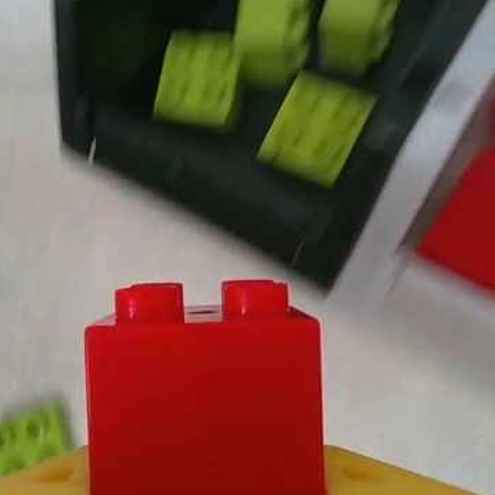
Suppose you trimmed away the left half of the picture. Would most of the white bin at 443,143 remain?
yes

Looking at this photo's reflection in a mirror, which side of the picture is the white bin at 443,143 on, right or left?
left

